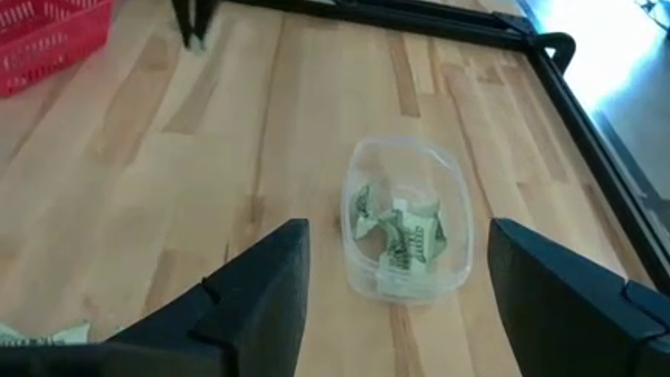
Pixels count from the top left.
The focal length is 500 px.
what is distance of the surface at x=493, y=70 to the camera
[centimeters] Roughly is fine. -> 65 centimeters
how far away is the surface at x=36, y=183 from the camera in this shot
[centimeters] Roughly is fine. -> 39 centimeters
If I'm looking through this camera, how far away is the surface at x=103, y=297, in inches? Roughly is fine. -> 13 inches
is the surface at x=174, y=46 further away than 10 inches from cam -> yes
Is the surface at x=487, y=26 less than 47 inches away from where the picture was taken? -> yes
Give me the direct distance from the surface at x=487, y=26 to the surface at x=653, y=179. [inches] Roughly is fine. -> 69 inches
